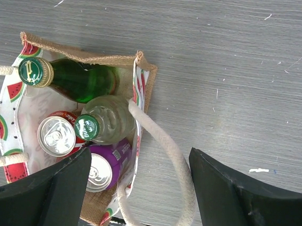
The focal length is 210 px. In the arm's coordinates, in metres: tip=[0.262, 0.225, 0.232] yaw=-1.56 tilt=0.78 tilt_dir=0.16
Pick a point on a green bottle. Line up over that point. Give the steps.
Green bottle: at (74, 79)
Going straight down, the gripper lands at: (159, 125)
Offset right in the picture ~ -0.086 m
Offset up in the picture ~ 0.065 m
Picture right, in the arm's axes = (cos(yaw), sin(yaw)) = (cos(-1.56), sin(-1.56)) = (0.011, -1.000)
Picture up, in the arm's axes = (-sin(yaw), cos(yaw)) = (1.000, 0.011)
Move = offset right * picture right + offset up * picture up = -0.086 * (0.011, -1.000) + 0.065 * (1.000, 0.011) = (0.064, 0.087) m
Target = tip + move = (0.262, 0.225) + (0.064, 0.087) = (0.326, 0.312) m
Length of the move = sqrt(0.064**2 + 0.087**2) = 0.108 m
Lined up before the move (within 0.02 m)? 0.108 >= 0.02, so no
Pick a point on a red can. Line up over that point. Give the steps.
Red can: at (56, 135)
Going straight down, the gripper lands at: (159, 125)
Offset right in the picture ~ -0.126 m
Offset up in the picture ~ -0.004 m
Picture right, in the arm's axes = (cos(yaw), sin(yaw)) = (cos(-1.56), sin(-1.56)) = (0.011, -1.000)
Picture up, in the arm's axes = (-sin(yaw), cos(yaw)) = (1.000, 0.011)
Move = offset right * picture right + offset up * picture up = -0.126 * (0.011, -1.000) + (-0.004) * (1.000, 0.011) = (-0.005, 0.126) m
Target = tip + move = (0.262, 0.225) + (-0.005, 0.126) = (0.257, 0.351) m
Length of the move = sqrt((-0.005)**2 + 0.126**2) = 0.126 m
Lined up before the move (within 0.02 m)? 0.126 >= 0.02, so no
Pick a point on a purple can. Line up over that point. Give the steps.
Purple can: at (103, 168)
Going straight down, the gripper lands at: (159, 125)
Offset right in the picture ~ -0.063 m
Offset up in the picture ~ -0.045 m
Picture right, in the arm's axes = (cos(yaw), sin(yaw)) = (cos(-1.56), sin(-1.56)) = (0.011, -1.000)
Picture up, in the arm's axes = (-sin(yaw), cos(yaw)) = (1.000, 0.011)
Move = offset right * picture right + offset up * picture up = -0.063 * (0.011, -1.000) + (-0.045) * (1.000, 0.011) = (-0.046, 0.063) m
Target = tip + move = (0.262, 0.225) + (-0.046, 0.063) = (0.216, 0.288) m
Length of the move = sqrt((-0.046)**2 + 0.063**2) = 0.078 m
Lined up before the move (within 0.02 m)? 0.078 >= 0.02, so no
